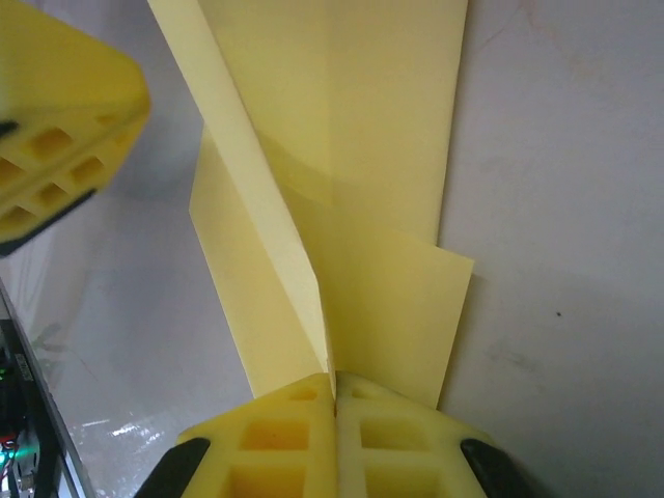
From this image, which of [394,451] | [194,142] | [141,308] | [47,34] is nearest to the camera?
[394,451]

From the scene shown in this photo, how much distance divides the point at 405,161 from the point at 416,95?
14 mm

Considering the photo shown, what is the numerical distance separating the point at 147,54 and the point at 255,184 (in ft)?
0.37

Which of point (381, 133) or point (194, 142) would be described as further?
point (194, 142)

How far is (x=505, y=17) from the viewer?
0.08 m

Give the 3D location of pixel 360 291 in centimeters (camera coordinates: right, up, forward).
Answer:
(0.7, -1.0, 9.8)

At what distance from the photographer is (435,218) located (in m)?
0.09

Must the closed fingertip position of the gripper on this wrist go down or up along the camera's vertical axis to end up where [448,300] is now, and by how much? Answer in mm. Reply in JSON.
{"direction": "up", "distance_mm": 23}

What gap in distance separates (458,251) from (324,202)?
4.1cm

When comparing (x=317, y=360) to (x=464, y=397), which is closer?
(x=464, y=397)

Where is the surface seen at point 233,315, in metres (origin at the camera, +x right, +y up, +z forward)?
(-0.032, -0.022, 0.134)

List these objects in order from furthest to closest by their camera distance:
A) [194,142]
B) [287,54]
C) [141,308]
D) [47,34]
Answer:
[141,308], [194,142], [287,54], [47,34]

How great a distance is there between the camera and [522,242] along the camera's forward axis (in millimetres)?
72

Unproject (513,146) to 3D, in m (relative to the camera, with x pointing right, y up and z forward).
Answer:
(0.033, 0.019, 0.074)

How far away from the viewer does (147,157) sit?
0.19 metres

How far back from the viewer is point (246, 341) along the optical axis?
0.423 feet

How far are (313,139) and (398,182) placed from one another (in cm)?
3.4

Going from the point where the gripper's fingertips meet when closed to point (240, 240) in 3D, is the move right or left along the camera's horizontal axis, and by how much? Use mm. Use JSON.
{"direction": "left", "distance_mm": 31}

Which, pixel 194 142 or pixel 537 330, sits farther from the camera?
pixel 194 142

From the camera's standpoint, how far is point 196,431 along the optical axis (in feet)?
0.22

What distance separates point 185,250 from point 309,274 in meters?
0.07

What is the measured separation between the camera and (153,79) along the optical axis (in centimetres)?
18.7

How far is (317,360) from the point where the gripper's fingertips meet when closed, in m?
0.01

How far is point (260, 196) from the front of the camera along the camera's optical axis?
0.13 meters

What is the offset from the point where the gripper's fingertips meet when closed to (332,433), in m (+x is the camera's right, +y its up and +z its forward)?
(-0.001, 0.004, -0.028)

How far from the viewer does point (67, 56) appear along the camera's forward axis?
0.317ft
